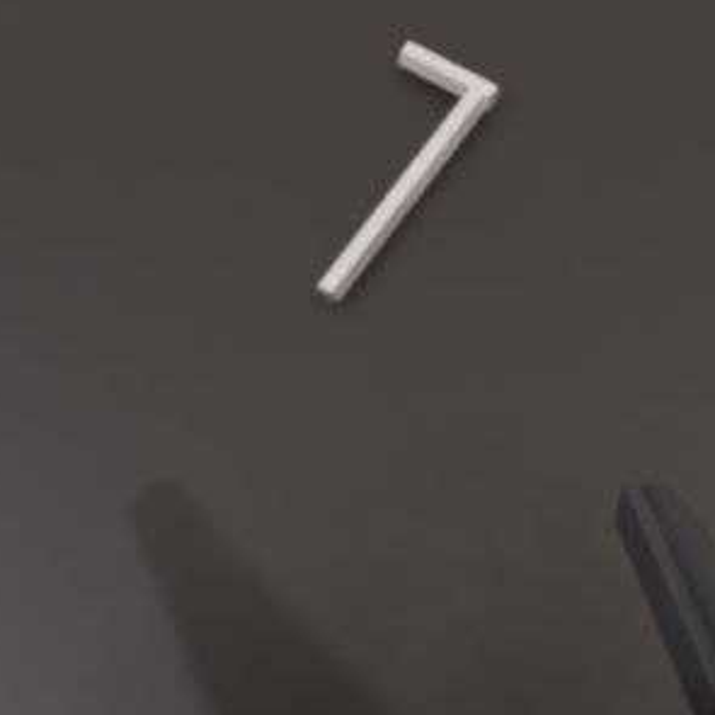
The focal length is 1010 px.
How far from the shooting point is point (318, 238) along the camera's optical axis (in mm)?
180

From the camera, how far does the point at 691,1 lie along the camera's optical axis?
0.190m

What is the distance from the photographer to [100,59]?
0.199 meters

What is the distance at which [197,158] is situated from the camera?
0.618 ft

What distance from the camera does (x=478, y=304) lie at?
0.172 meters

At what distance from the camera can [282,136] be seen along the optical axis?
0.188 metres

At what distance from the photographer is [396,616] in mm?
155

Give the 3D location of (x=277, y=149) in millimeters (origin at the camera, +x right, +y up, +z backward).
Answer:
(-15, 38, -187)

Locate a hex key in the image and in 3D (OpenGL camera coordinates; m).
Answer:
[418,170], at (0.010, 0.032, -0.178)

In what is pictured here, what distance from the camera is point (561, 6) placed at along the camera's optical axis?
0.192 m

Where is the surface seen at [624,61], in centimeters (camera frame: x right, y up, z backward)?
(4.8, 5.3, -18.6)
